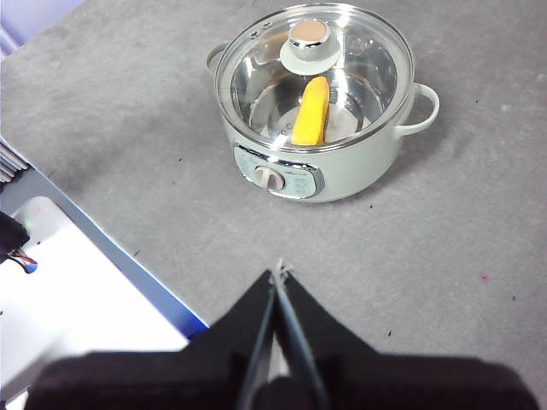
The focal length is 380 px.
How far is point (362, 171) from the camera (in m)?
0.46
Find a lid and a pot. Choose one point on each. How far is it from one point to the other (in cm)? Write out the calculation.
Lid: at (323, 57), depth ≈ 42.4 cm
Pot: at (352, 137), depth ≈ 42.3 cm
Gap across the image ≈ 9.3 cm
Depth gap = 42.4 - 42.3 = 0.1 cm
Total distance = sqrt(gap across the image^2 + depth gap^2) = sqrt(9.3^2 + 0.1^2) = 9.3 cm
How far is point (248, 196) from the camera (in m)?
0.55
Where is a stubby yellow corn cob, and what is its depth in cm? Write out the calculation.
Location: (308, 131)
Edge pixels: (300, 109), (327, 112)
Span in pixels = sqrt((327 - 300)^2 + (112 - 109)^2) = 27 px
True span ≈ 3.6 cm
Depth = focal length * true span / span in pixels = 380 * 3.6 / 27 = 50.7 cm
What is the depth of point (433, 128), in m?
0.56
